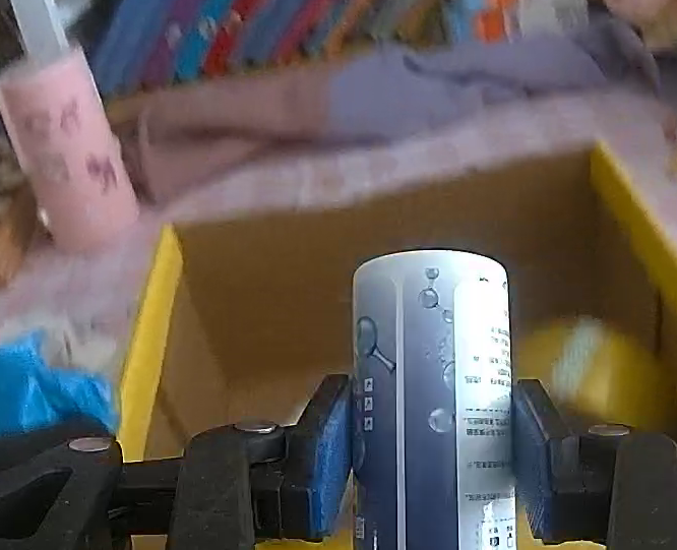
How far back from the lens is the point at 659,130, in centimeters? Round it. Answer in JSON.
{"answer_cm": 61}
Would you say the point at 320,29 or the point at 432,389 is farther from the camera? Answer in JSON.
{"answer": "point at 320,29"}
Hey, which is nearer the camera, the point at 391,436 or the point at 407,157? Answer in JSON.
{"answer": "point at 391,436"}
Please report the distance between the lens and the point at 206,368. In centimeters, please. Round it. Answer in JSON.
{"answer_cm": 43}
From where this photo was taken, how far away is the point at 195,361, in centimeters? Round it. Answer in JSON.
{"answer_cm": 41}
